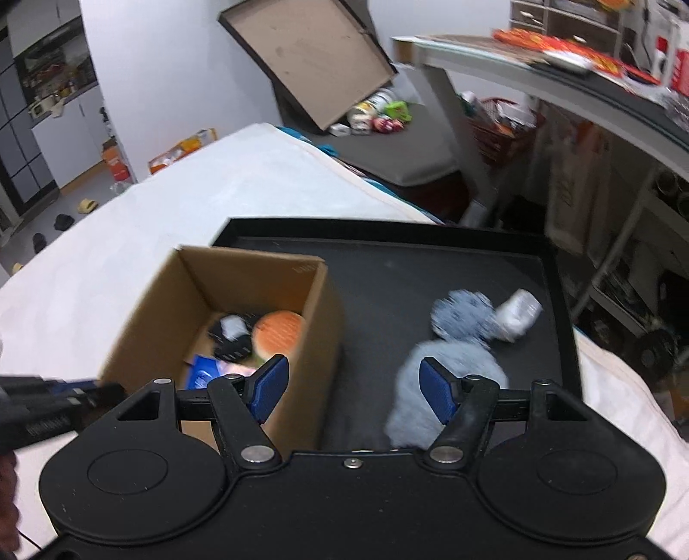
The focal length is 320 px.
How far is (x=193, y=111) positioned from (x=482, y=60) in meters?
1.535

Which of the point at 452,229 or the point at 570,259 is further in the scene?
the point at 570,259

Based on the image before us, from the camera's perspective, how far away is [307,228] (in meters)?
0.398

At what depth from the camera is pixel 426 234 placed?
0.368m

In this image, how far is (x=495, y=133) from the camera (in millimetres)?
493

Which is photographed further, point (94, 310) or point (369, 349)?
point (94, 310)

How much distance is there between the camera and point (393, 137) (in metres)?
0.691

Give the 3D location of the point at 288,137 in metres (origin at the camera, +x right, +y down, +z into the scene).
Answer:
(-0.137, -0.317, 0.632)

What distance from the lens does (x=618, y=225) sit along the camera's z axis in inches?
18.02

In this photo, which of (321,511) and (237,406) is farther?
(237,406)

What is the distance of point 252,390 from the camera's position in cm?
9.6

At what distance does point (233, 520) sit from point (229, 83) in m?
1.782

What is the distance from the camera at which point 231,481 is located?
4.8 cm

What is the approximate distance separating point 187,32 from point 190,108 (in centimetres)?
41.5

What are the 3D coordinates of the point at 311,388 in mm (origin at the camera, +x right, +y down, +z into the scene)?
(-29, 73, 218)

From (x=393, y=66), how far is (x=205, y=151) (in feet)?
1.928

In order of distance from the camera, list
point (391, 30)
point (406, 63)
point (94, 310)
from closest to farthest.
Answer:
point (406, 63) → point (94, 310) → point (391, 30)

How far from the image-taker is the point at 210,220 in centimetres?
47.2

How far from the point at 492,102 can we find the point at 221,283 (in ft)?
2.246

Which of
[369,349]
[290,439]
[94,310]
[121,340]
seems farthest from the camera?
[94,310]

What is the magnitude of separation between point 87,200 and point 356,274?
213.9cm

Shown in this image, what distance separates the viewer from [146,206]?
0.543m

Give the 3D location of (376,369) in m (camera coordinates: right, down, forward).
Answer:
(0.022, 0.078, 0.289)
